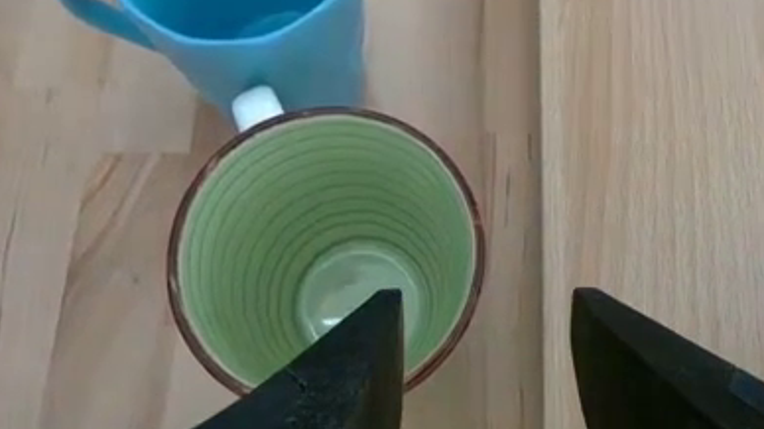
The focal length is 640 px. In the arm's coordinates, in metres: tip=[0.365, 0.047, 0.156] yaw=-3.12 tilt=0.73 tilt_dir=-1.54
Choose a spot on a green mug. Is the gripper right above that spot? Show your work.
Green mug: at (325, 246)
Going straight down, the gripper lands at: (462, 393)
Error right in the image ≈ -0.056 m
Error up in the image ≈ 0.053 m
Image right, in the arm's axes = (cos(yaw), sin(yaw)) = (cos(-3.12), sin(-3.12)) = (-1.000, -0.022)
Image up, in the arm's axes = (-sin(yaw), cos(yaw)) = (0.022, -1.000)
Move = error right * image right + error up * image up = -0.056 * (-1.000, -0.022) + 0.053 * (0.022, -1.000) = (0.057, -0.052) m
Goal = tip + move = (0.365, 0.047) + (0.057, -0.052) = (0.422, -0.005) m
Distance to move = sqrt(0.057^2 + (-0.052)^2) = 0.077 m
Lined up (within 0.02 m)? 0.077 >= 0.02, so no
